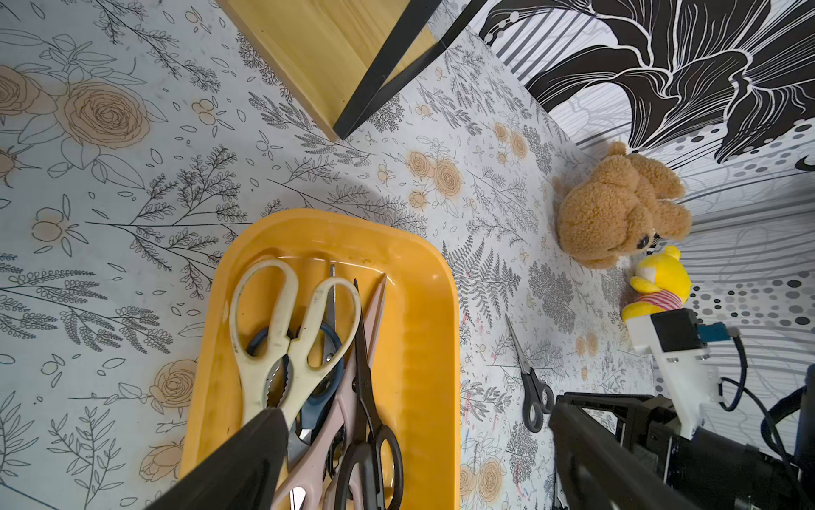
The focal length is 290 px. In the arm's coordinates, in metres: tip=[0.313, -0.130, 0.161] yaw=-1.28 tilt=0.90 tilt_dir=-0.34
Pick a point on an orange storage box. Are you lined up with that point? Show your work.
Orange storage box: at (312, 238)
Where the gripper would land if lowered vertically: (305, 372)
Error right in the picture: about -0.003 m
Error up in the picture: about 0.084 m
Picture right, in the arm's axes = (cos(yaw), sin(yaw)) = (cos(-1.28), sin(-1.28)) = (0.287, -0.958)
Picture up, in the arm's axes = (-sin(yaw), cos(yaw)) = (0.958, 0.287)
Move = error right * picture right + error up * picture up = -0.003 * (0.287, -0.958) + 0.084 * (0.958, 0.287) = (0.080, 0.027) m
Goal = tip + move = (0.313, -0.130) + (0.080, 0.027) = (0.393, -0.103) m
Distance to move = sqrt(0.080^2 + 0.027^2) = 0.084 m
Lined up (within 0.02 m)? 0.084 >= 0.02, so no
